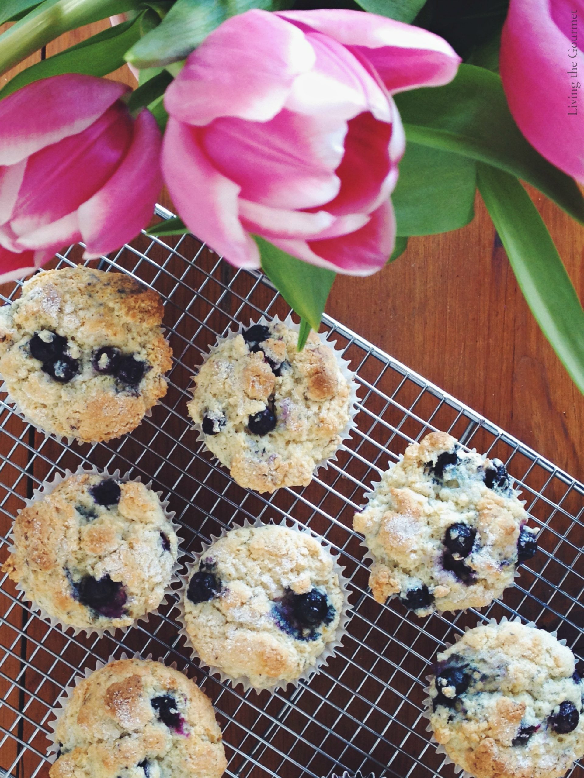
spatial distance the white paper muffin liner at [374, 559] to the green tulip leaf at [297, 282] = 187 mm
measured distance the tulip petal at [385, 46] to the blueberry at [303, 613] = 265 mm
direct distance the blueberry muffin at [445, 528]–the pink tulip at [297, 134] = 241 mm
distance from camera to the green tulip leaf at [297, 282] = 346 mm
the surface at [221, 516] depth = 515 mm
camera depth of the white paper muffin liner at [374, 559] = 498 mm
